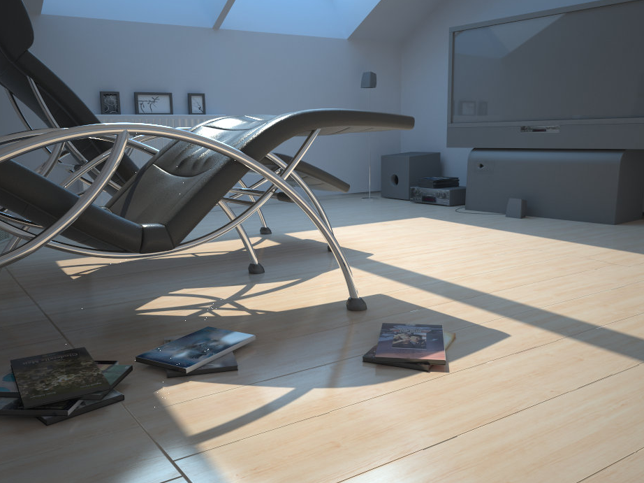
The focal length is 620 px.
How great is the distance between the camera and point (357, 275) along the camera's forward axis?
2.80 meters

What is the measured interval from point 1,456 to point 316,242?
8.24 ft

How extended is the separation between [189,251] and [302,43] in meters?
2.94

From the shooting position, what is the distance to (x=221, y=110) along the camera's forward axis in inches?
207

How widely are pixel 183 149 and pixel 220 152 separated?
1.81 feet

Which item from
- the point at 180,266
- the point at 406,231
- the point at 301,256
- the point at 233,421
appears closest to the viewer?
the point at 233,421

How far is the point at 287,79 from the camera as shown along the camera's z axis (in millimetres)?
5589

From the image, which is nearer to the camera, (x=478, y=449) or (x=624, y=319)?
(x=478, y=449)

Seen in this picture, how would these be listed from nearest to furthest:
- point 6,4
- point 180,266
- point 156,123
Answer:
point 6,4, point 180,266, point 156,123

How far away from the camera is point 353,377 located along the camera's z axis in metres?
1.63

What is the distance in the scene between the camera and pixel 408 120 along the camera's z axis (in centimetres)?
237

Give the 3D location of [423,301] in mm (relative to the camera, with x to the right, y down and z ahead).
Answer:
(384, 227, 2345)

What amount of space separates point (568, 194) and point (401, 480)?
3.66m

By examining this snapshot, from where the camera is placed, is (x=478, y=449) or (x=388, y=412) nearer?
(x=478, y=449)

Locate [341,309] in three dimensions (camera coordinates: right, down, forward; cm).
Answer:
(7, 25, 226)

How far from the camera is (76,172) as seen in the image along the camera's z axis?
2560mm

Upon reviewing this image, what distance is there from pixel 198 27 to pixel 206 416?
169 inches

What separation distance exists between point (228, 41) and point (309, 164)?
95.7 inches

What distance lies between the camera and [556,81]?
438 cm

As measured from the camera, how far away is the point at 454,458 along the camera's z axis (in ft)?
3.99

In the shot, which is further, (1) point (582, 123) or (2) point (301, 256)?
(1) point (582, 123)

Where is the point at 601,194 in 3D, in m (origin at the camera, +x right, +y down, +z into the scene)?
(1.86, -0.31, 4.18)

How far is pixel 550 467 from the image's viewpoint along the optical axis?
118 centimetres
